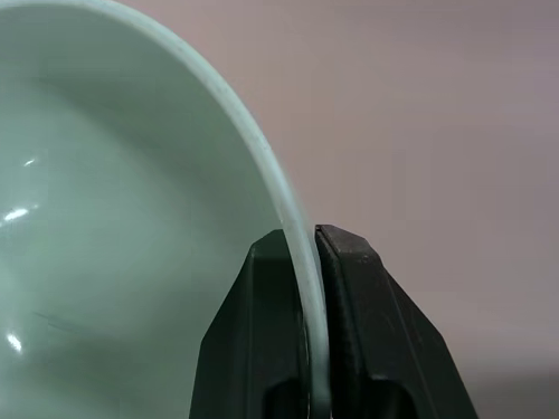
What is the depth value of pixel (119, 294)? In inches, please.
About 5.0 inches.
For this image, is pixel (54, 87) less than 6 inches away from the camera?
Yes
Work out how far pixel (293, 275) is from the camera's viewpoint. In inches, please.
It's 2.8 inches away.
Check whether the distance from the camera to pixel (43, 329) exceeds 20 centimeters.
No
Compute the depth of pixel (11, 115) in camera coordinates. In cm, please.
Around 11.4 centimeters.
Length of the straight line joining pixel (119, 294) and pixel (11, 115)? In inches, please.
The distance is about 2.3 inches.
